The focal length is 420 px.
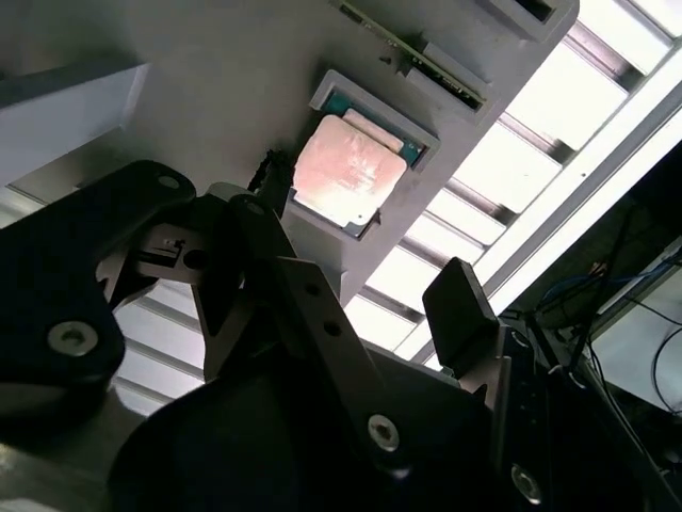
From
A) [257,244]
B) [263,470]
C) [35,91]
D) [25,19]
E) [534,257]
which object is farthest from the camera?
[534,257]

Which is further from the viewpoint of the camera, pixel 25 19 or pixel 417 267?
pixel 417 267

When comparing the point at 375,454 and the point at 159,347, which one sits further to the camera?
the point at 159,347

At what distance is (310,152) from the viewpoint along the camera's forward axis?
183mm

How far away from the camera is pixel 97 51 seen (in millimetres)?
179

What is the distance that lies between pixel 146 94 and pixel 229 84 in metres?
0.038

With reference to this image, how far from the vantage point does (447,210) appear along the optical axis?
0.219 meters

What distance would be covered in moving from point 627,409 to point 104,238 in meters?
1.839

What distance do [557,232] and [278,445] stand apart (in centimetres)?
20.5

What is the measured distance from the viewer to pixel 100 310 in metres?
0.067

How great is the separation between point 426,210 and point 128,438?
184mm

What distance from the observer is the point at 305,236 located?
0.729ft

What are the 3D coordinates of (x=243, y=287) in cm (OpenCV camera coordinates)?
(-2.3, 0.8, 9.9)

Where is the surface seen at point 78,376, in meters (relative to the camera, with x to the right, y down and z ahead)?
(-0.036, 0.017, 0.058)

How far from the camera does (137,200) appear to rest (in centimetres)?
9.3

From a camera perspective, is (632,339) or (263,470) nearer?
(263,470)

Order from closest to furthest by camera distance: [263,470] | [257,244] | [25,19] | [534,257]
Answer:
[263,470] → [257,244] → [25,19] → [534,257]

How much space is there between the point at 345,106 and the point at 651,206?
3.581 feet

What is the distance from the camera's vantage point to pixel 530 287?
125.7cm

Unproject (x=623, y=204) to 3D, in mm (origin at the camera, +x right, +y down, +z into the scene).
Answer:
(751, -128, 1104)

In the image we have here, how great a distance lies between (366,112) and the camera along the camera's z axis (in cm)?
17.8

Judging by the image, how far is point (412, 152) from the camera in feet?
0.605

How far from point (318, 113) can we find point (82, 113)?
9.2cm
